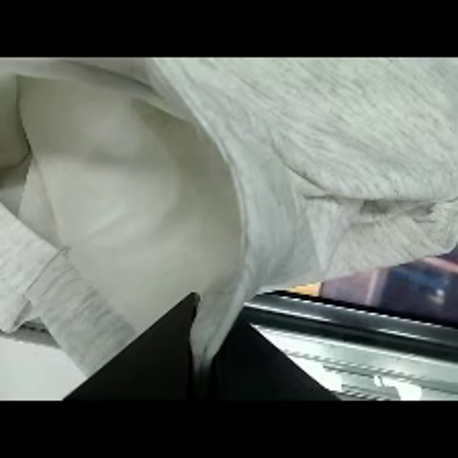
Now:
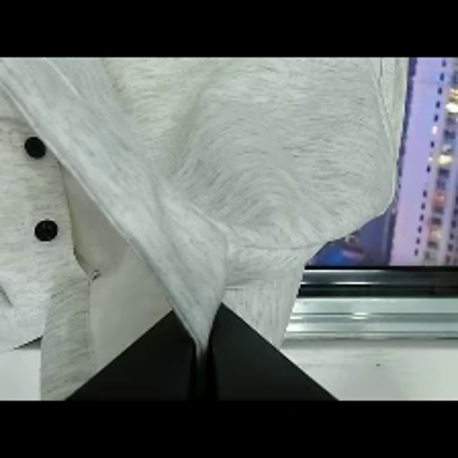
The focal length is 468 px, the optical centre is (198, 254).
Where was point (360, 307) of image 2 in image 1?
[393, 363]
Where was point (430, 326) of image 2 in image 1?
out of view
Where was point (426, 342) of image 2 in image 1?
out of view
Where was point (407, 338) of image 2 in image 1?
out of view
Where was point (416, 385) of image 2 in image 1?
out of view
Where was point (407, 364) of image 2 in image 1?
out of view
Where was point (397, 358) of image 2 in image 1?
out of view
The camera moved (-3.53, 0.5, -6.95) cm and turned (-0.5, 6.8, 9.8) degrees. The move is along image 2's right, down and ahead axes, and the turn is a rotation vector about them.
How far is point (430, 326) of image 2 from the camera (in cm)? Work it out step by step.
Match in image 1: out of view, so can't triangulate
Depth by eye ≈ 41.4 cm
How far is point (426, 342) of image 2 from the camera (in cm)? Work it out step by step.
Match in image 1: out of view, so can't triangulate
Depth by eye ≈ 41.8 cm
